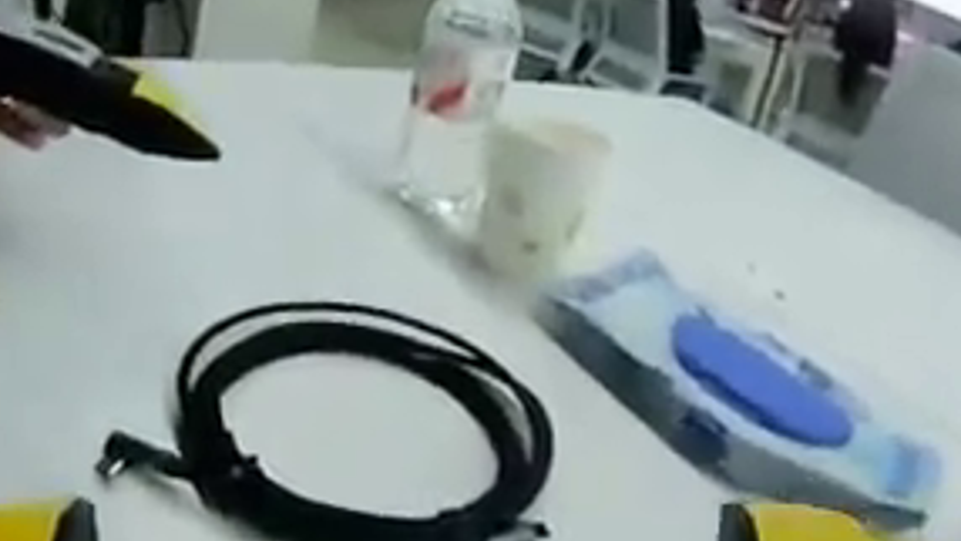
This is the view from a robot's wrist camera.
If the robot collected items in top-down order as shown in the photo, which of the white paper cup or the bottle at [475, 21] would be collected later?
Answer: the white paper cup
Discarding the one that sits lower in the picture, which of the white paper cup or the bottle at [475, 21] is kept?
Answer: the bottle
